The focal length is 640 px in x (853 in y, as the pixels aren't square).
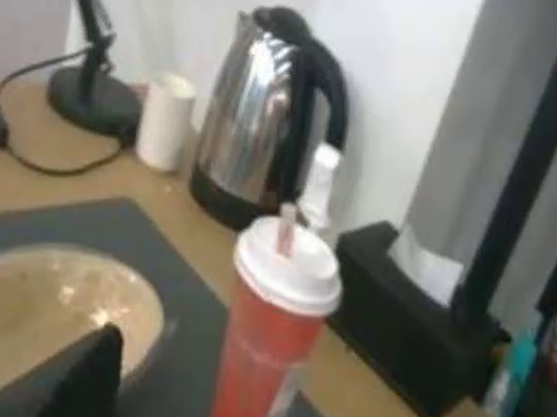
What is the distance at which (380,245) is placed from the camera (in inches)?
33.13

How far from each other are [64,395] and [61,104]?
94.0 cm

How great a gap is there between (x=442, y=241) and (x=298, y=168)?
0.836 feet

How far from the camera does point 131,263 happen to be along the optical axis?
0.776 metres

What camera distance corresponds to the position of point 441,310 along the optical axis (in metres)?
0.780

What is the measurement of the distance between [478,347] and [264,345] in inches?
14.49

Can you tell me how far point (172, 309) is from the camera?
74.2 centimetres

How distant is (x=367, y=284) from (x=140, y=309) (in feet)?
1.013

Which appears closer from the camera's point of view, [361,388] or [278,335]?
[278,335]

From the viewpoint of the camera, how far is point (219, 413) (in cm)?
54.2

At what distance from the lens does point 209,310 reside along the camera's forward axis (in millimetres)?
766

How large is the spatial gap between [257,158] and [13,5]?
0.711 meters

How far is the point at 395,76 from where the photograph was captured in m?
0.887

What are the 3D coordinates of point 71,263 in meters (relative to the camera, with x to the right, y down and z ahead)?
(-0.197, 0.042, 0.620)

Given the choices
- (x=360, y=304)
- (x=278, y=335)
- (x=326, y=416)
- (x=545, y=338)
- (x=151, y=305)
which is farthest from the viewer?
(x=545, y=338)

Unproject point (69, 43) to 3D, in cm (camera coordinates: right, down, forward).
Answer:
(-43.6, -25.7, 139.3)

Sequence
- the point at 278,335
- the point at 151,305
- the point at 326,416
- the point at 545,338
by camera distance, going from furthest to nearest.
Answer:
the point at 545,338 → the point at 326,416 → the point at 151,305 → the point at 278,335

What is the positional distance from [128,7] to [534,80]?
0.762m

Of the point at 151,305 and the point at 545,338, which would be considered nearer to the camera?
the point at 151,305

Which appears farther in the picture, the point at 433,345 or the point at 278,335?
the point at 433,345

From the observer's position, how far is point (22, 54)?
138.5cm

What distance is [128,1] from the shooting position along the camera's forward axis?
4.163ft

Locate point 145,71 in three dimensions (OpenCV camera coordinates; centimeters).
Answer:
(-25.1, -19.4, 125.4)
